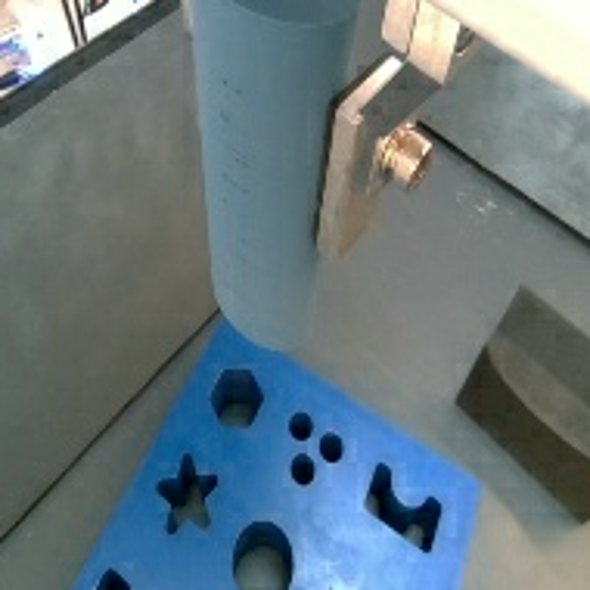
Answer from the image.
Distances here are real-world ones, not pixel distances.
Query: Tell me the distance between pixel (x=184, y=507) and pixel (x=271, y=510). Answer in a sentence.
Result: From pixel (x=184, y=507) to pixel (x=271, y=510) it is 80 millimetres.
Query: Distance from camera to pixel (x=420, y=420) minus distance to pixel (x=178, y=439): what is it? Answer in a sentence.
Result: Behind pixel (x=178, y=439), at a greater camera distance, sits pixel (x=420, y=420), by 78 millimetres.
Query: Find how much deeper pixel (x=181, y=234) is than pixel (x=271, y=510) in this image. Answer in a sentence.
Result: Relative to pixel (x=271, y=510), pixel (x=181, y=234) is further back by 99 millimetres.
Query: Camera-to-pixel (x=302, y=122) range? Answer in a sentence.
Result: The distance from the camera to pixel (x=302, y=122) is 115 millimetres.
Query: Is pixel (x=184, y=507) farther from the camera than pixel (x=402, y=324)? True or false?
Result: False.
